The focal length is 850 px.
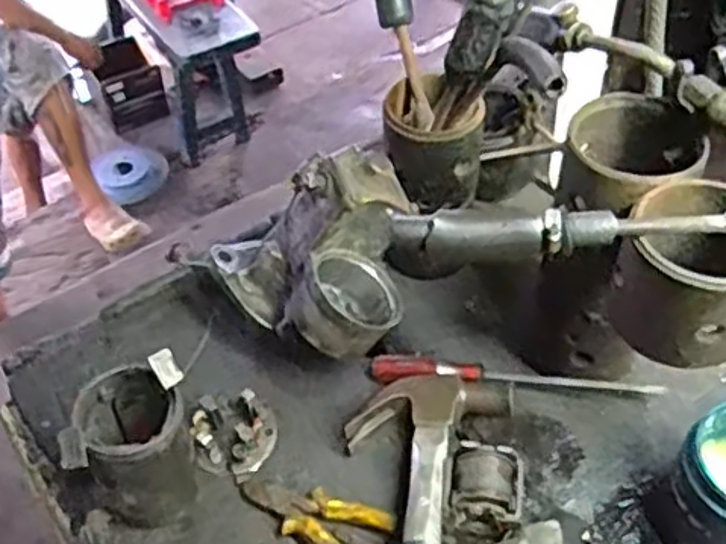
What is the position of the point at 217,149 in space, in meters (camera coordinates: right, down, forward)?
(-0.479, -0.404, 2.789)

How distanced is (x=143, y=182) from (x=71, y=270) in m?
0.427

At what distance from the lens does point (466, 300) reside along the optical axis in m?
0.795

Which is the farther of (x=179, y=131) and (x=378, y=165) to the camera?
(x=179, y=131)

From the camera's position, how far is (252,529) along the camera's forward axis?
0.649 meters

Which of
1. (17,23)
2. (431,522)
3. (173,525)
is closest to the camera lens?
(431,522)

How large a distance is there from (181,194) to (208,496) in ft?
7.286

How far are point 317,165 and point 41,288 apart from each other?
6.419 feet

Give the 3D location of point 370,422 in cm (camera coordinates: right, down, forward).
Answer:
(0.6, 12.1, 68.4)

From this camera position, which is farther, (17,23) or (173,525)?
(17,23)

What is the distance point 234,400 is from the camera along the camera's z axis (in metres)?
0.718

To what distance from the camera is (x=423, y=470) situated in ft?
2.049

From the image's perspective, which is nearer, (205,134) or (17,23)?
(17,23)

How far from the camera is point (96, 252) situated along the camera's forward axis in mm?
2463

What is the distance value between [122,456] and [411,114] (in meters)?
0.362

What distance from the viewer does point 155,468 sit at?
607 mm

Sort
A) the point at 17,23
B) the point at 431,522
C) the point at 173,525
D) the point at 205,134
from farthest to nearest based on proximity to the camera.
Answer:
the point at 205,134 → the point at 17,23 → the point at 173,525 → the point at 431,522

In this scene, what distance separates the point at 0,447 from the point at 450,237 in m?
1.510

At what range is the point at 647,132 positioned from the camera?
24.19 inches

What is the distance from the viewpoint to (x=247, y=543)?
64.2cm

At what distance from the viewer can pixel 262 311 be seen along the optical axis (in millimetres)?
717

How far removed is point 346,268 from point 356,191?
84 millimetres

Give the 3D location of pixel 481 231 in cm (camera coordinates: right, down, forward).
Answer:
(6.8, -2.4, 49.2)
